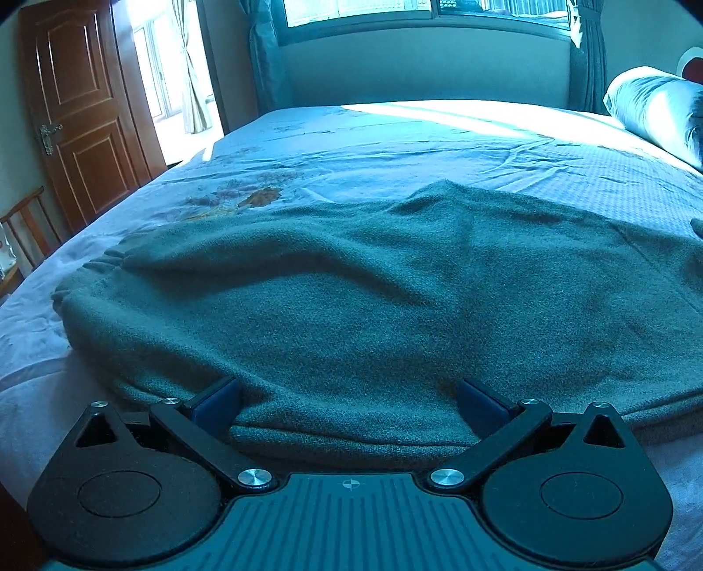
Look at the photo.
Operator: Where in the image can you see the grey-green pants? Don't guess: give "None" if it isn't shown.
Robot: (374, 299)
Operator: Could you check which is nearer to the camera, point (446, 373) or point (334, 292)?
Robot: Point (446, 373)
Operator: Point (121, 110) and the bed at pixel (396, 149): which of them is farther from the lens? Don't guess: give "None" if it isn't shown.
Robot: Point (121, 110)
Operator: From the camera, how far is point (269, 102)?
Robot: 1378 mm
